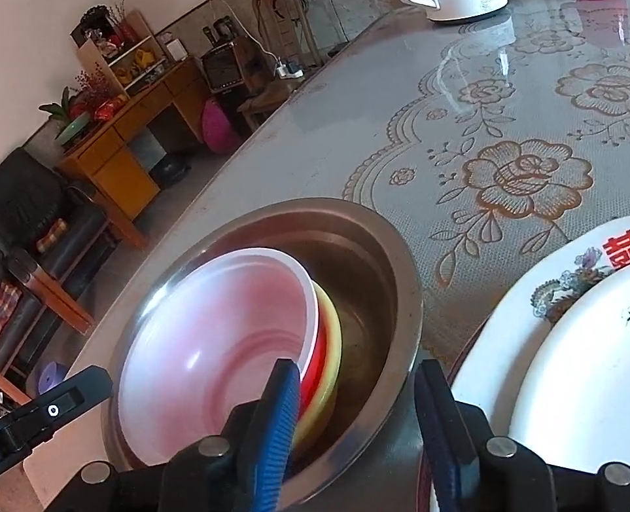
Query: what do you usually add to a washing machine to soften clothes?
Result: fabric softener
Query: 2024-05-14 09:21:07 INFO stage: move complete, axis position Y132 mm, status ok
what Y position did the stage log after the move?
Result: Y132 mm
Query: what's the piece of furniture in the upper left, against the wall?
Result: It's a wooden desk with drawers.
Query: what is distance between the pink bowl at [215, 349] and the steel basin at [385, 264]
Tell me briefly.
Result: About 9.6 cm apart.
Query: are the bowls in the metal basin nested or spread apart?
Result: nested together
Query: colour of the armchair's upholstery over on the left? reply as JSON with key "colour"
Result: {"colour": "black"}
